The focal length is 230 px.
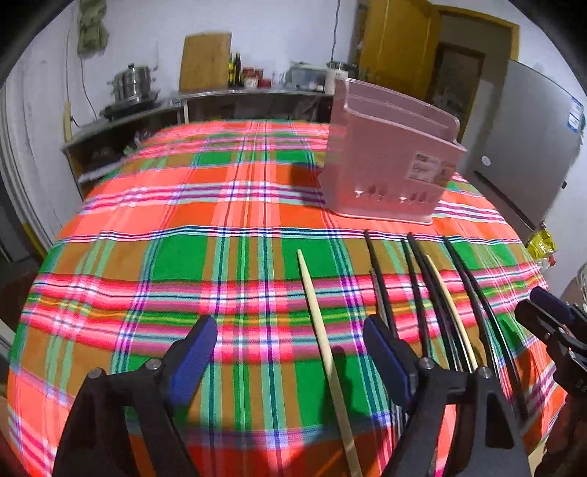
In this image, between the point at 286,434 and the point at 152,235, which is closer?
the point at 286,434

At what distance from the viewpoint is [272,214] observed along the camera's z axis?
21.7 centimetres

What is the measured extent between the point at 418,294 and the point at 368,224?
0.092 m

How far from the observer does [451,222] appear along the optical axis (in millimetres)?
257

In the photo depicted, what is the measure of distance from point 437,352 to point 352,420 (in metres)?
0.086

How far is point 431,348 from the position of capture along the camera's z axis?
138 mm

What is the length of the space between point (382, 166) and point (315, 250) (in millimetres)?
107

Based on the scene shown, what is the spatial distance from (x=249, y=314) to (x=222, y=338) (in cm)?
2.5

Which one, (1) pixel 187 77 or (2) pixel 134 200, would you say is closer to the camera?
(2) pixel 134 200

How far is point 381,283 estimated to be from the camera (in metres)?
0.174

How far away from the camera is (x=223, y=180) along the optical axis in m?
0.252

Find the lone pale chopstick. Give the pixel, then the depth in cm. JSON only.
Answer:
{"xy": [319, 327], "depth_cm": 14.5}

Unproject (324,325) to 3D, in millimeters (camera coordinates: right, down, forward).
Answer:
(23, 47, 148)

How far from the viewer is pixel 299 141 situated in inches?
13.73

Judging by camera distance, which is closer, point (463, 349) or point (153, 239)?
point (463, 349)

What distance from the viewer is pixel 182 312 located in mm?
140

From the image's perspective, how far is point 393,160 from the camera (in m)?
0.190

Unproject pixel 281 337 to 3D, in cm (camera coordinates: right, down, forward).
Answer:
(-0.6, 5.2, 13.9)
